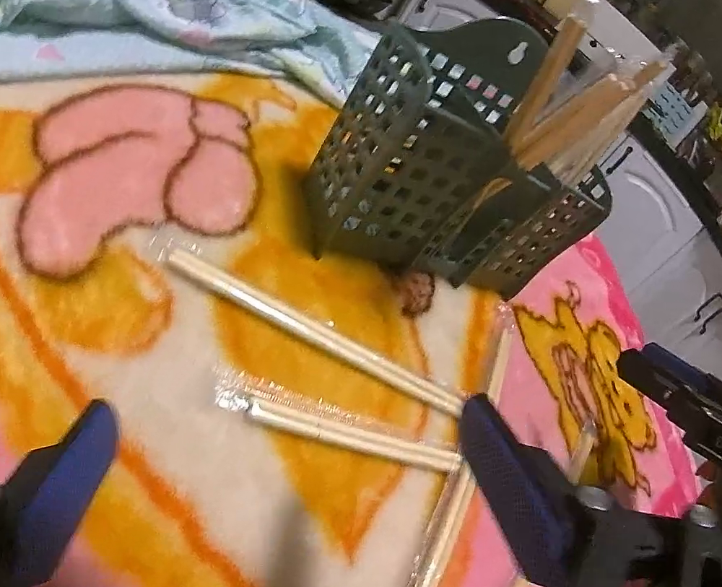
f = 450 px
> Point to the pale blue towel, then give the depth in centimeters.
(110,2), 24.8 cm
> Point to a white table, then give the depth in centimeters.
no white table in view
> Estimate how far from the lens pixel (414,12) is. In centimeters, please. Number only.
130.0
